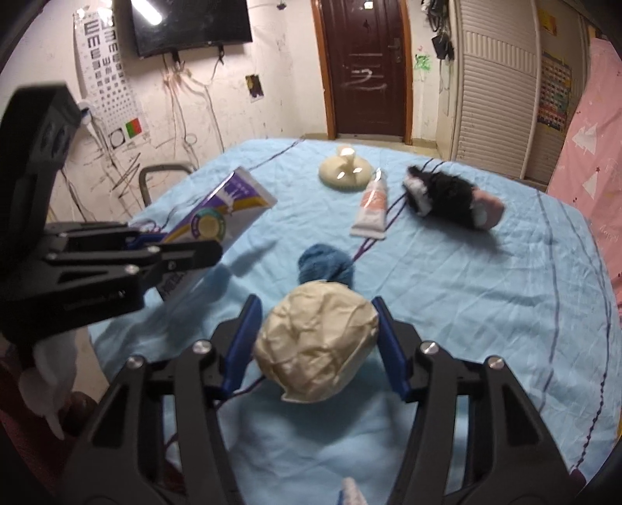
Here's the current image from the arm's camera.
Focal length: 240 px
nearer item, the white tube @ column 373, row 210 vs the pack @ column 229, row 206	pack
the blue knitted ball @ column 323, row 264 observed depth (millimeters)	130
the crumpled cream paper ball @ column 319, row 342 distance from viewpoint (millimeters)	83
nearer to lens (the cream brush @ column 344, row 173 / the spot at column 396, row 140)	cream brush @ column 344, row 173
depth margin the spot at column 296, row 88 over the spot at column 246, row 440 (millimeters)	2063
nearest to cam (the spot at column 470, row 144|the spot at column 458, row 166)	spot at column 458, row 166
Distance (the blue knitted ball @ column 323, row 264, the pack @ column 229, row 206) (millimeters)	81
